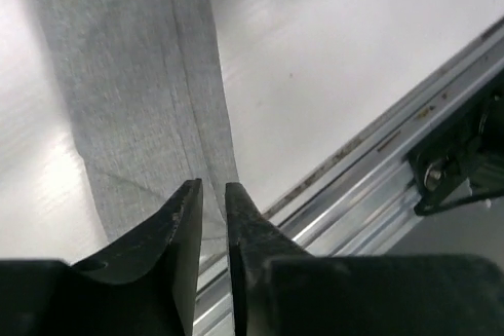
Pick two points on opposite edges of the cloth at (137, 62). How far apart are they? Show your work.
Actual size ≈ 9.6 cm
Edge pixels: (60, 88), (214, 37)
Size in pixels = √((214 − 60)² + (88 − 37)²) = 162 px
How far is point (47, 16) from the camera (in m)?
0.209
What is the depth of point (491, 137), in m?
0.363
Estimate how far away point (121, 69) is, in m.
0.220
